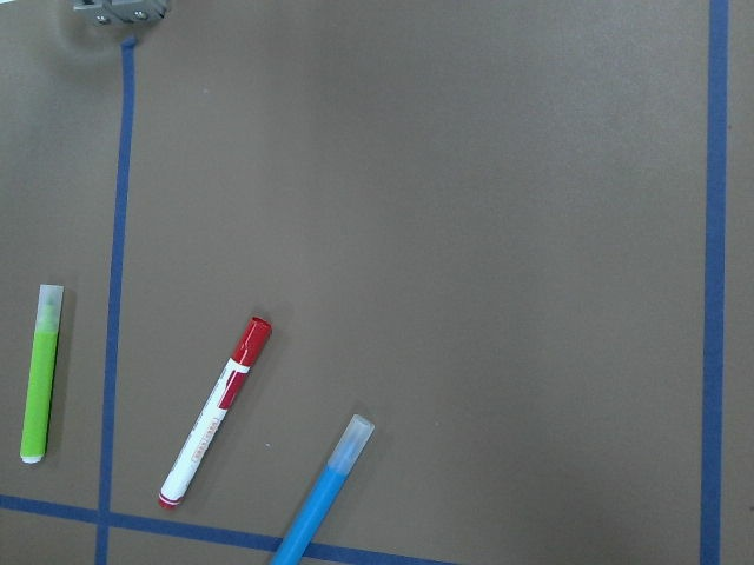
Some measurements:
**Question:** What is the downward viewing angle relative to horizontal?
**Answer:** About 76°

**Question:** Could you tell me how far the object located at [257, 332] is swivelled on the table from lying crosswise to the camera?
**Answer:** About 61°

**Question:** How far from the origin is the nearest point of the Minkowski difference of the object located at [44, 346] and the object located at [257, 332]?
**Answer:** About 4.2 inches

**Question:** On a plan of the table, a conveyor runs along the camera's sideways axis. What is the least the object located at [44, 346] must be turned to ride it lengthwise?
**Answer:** About 87°

